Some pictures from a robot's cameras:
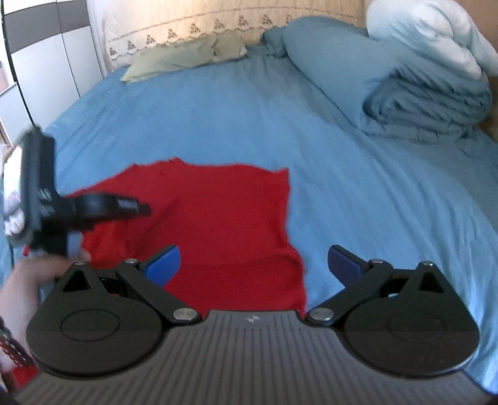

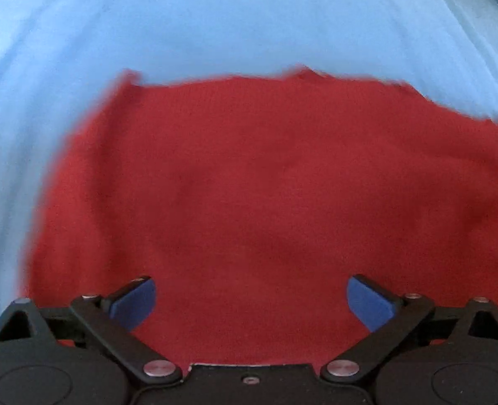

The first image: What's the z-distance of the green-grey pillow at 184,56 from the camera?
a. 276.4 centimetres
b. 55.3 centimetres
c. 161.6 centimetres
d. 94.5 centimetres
d.
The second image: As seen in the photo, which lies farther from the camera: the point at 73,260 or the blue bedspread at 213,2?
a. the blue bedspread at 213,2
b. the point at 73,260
a.
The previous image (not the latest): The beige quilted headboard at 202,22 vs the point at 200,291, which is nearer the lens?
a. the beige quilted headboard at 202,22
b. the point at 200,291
b.
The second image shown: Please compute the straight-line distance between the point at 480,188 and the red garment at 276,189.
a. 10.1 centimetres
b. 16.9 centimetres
b.
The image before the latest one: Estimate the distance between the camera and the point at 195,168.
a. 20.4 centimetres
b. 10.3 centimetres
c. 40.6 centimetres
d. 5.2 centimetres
c.
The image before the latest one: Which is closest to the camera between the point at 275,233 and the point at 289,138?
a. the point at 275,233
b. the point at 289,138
a.
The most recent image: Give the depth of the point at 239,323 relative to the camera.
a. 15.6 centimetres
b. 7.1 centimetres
a.
